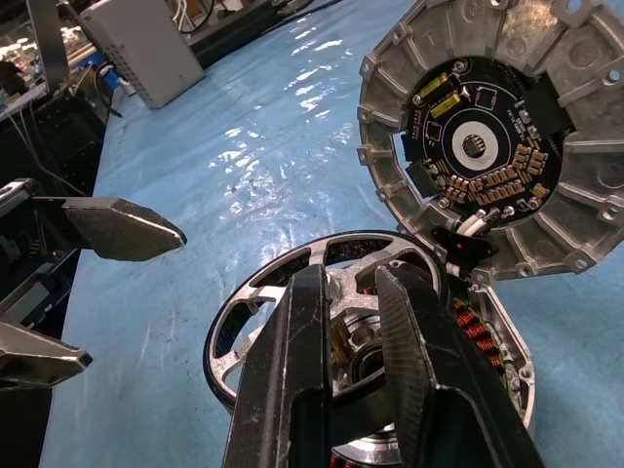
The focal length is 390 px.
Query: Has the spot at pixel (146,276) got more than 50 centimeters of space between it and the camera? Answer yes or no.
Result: No.
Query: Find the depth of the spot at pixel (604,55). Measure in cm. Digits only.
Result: 7.9
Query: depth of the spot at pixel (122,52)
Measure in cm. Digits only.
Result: 62.6
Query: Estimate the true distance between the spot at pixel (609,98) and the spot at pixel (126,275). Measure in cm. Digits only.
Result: 33.0
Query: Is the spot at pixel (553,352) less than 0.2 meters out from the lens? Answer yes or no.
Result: Yes.
